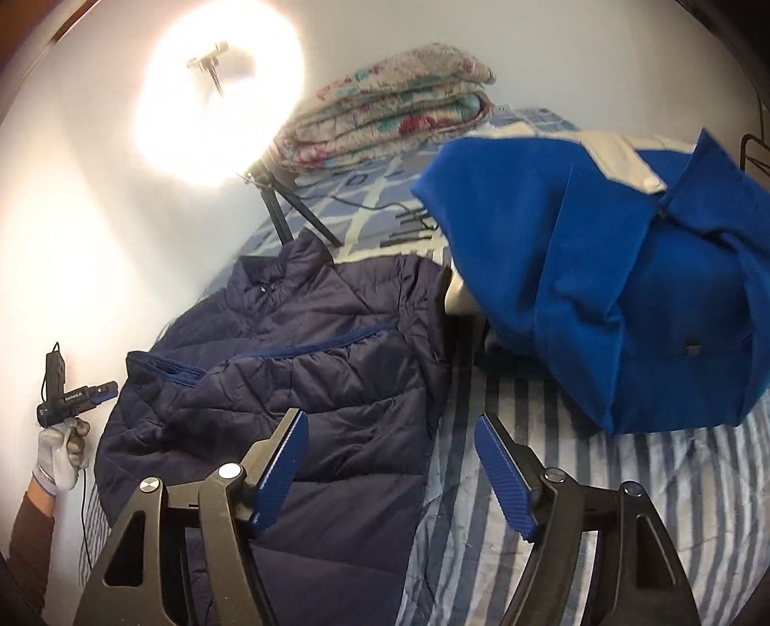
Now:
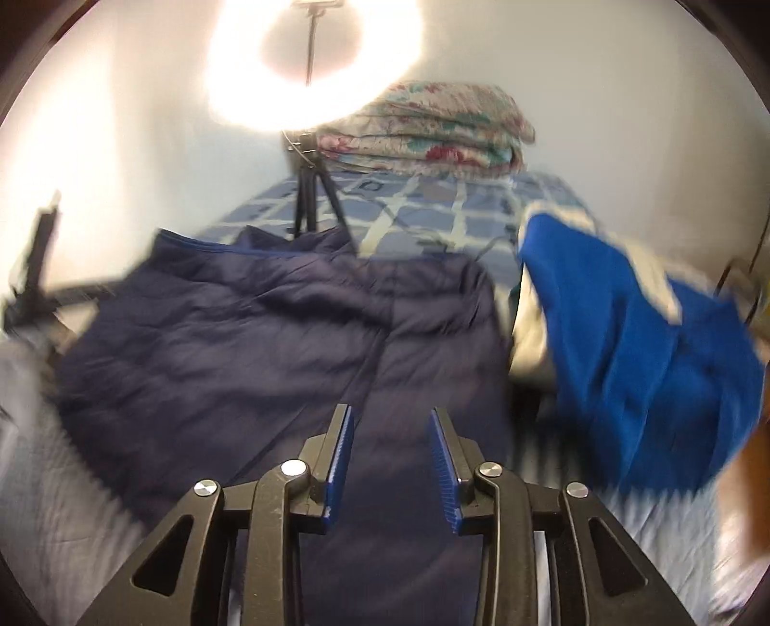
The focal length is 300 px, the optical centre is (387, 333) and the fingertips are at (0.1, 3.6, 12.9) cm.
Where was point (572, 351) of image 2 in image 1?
[481, 270]
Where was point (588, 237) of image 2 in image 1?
[517, 141]
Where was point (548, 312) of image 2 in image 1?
[448, 240]
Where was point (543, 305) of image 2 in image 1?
[445, 235]
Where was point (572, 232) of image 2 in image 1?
[492, 144]
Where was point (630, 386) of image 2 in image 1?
[580, 290]
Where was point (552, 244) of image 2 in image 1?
[454, 166]
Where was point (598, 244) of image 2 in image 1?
[527, 143]
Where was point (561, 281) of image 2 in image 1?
[459, 202]
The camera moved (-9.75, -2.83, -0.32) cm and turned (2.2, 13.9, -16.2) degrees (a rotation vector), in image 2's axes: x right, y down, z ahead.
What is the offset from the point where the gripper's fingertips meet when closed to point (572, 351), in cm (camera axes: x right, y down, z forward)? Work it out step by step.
Same point in image 1: (481, 270)
Lens distortion: too large to triangulate
Estimated depth ≈ 16.3 cm
Right of the camera ≈ 11.7 cm
Down from the camera ≈ 1.1 cm
Offset = (right, down, depth) - fingertips = (11.7, 1.1, 16.3) - (0.1, 3.6, 12.9) = (11.6, -2.5, 3.4) cm
Between the fingers? no
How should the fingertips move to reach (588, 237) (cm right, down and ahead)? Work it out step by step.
Same point in image 1: (517, 141)
Lens distortion: too large to triangulate
Estimated depth ≈ 22.6 cm
Right of the camera ≈ 19.0 cm
Down from the camera ≈ -9.1 cm
Offset = (right, down, depth) - fingertips = (19.0, -9.1, 22.6) - (0.1, 3.6, 12.9) = (18.9, -12.7, 9.7) cm
Between the fingers? no
